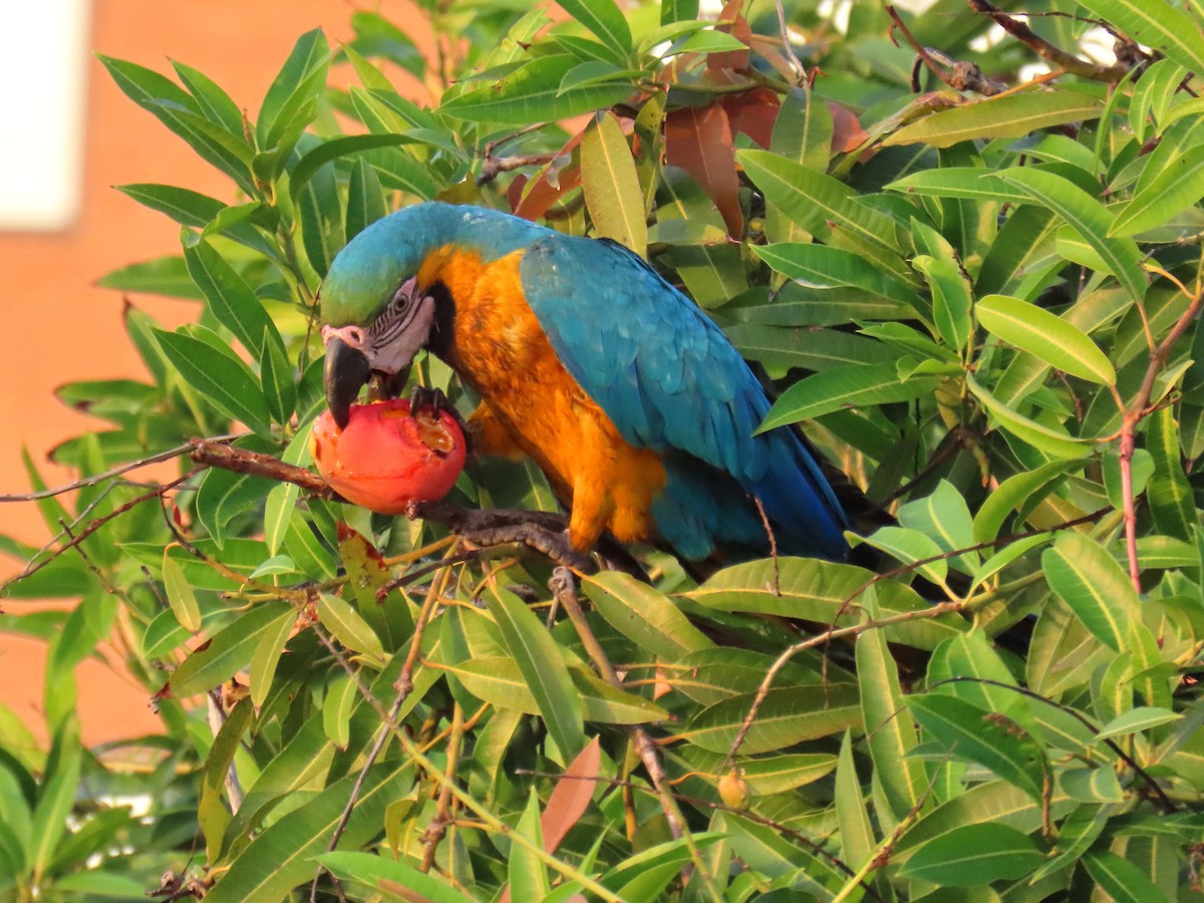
closest to lens, point (x=565, y=670) or the blue-and-yellow macaw seen at (x=579, y=379) ... Point (x=565, y=670).
lens-to-red fruit seen at (x=389, y=456) distance ... 1.195m.
point (x=1178, y=237) distance from lens ... 1.123m.
